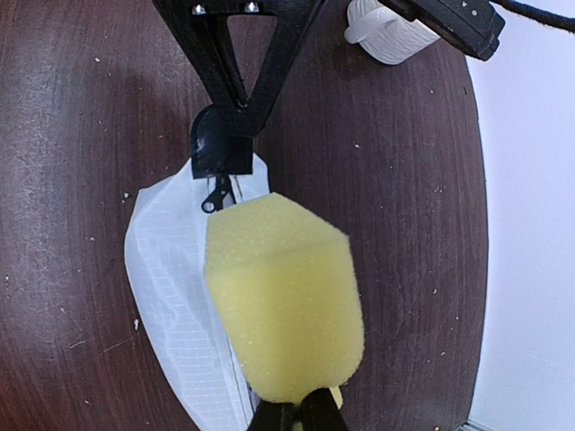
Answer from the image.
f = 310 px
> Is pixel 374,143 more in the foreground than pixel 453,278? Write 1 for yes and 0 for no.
1
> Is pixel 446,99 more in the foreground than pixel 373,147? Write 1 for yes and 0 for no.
0
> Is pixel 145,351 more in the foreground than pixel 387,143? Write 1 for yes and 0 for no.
1
